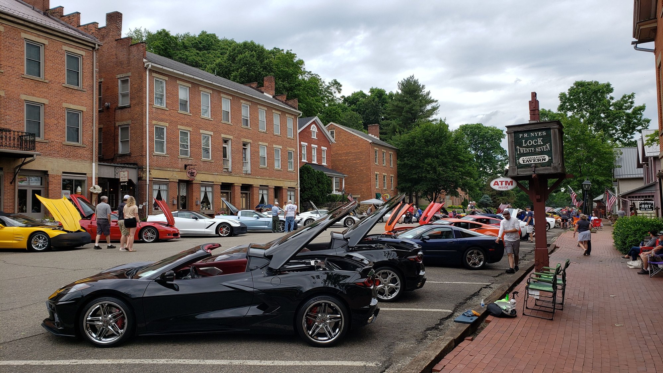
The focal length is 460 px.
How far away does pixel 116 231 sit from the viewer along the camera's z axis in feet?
57.5

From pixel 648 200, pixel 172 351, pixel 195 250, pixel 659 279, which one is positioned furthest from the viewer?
pixel 648 200

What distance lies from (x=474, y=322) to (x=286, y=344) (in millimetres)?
2804

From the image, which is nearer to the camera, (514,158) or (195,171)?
(514,158)

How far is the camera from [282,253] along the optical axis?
5.80m

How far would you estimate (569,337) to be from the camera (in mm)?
6168

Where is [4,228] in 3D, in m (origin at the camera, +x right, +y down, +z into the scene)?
(-10.42, 1.34, 14.70)

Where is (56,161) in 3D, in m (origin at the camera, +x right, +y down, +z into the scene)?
(-13.65, -1.26, 22.88)

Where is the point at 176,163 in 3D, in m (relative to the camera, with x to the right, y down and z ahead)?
(-9.98, -1.50, 29.62)

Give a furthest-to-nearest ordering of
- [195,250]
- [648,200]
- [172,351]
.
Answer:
[648,200]
[195,250]
[172,351]

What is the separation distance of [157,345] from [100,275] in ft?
4.05

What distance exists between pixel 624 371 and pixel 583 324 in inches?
81.8

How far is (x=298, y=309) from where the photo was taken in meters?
5.50

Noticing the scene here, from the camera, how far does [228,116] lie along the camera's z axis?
34094 mm

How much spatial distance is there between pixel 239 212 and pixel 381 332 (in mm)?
20446

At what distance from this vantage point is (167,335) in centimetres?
537

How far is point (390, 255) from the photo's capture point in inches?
324

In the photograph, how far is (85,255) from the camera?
13766 mm

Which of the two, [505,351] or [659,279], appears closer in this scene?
[505,351]

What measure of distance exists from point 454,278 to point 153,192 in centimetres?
2172

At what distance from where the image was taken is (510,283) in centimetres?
993

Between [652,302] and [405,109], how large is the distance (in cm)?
6862

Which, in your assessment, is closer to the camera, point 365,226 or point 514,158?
point 365,226
